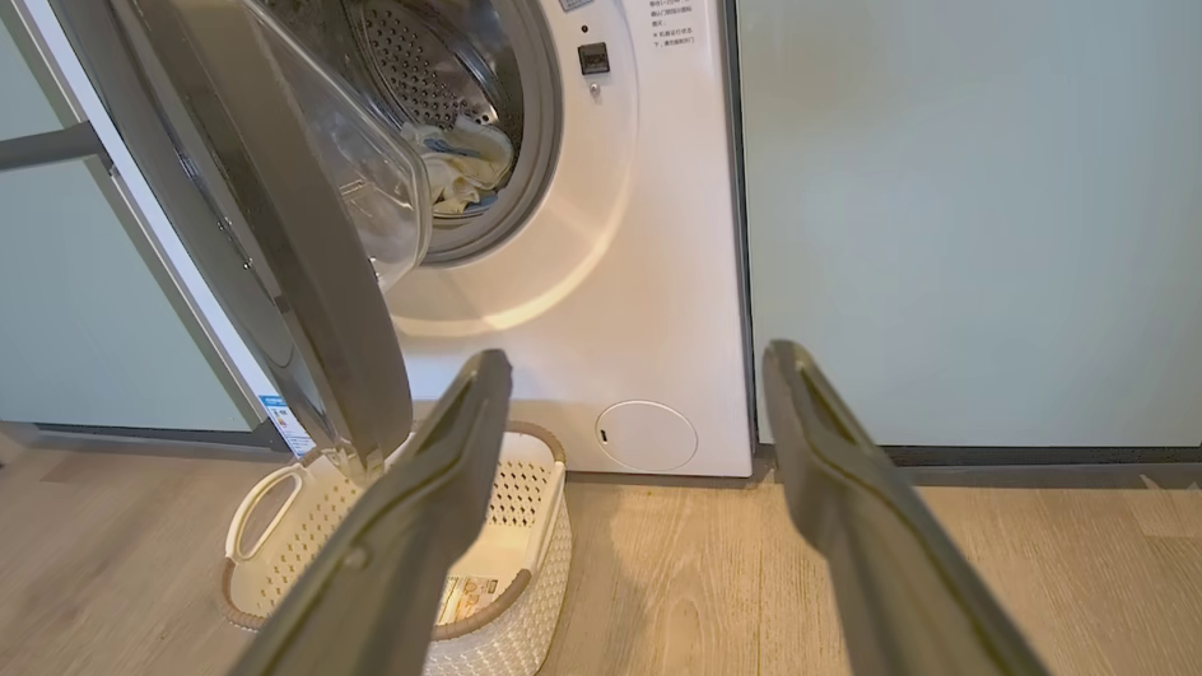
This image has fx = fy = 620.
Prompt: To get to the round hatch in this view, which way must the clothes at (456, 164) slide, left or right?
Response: right

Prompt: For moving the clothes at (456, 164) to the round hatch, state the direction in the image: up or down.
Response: down

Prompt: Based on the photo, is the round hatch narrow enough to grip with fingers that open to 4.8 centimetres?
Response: No.

